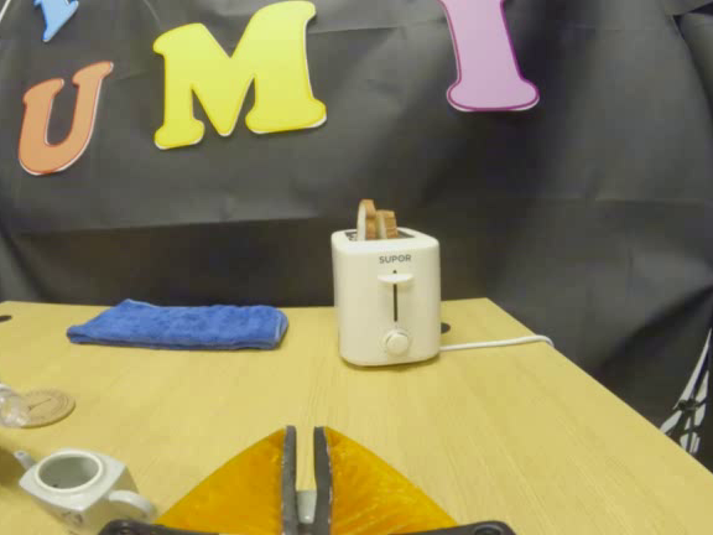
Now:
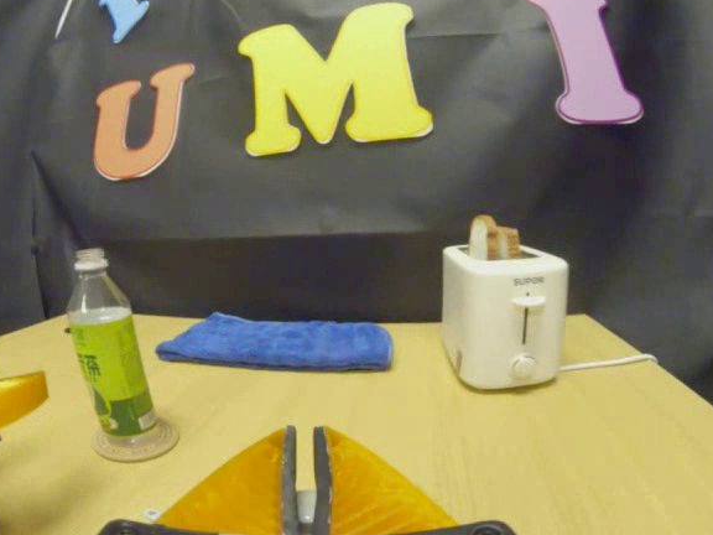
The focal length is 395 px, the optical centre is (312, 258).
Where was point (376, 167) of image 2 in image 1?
[274, 157]
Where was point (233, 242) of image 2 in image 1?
[140, 231]
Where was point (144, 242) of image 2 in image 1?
[61, 233]
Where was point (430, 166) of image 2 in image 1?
[323, 155]
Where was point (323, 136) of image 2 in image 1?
[225, 129]
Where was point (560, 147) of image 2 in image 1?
[451, 135]
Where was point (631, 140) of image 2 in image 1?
[527, 127]
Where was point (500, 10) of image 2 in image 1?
[403, 4]
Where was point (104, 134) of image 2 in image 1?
[29, 130]
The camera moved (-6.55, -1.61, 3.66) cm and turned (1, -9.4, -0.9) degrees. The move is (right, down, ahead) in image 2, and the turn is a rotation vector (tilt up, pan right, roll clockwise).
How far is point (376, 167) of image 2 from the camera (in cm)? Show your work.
Same point in image 1: (274, 157)
Lens distortion: too large to triangulate
Depth ~ 64.0 cm
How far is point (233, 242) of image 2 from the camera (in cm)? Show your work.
Same point in image 1: (140, 231)
Lens distortion: too large to triangulate
Depth ~ 74.5 cm
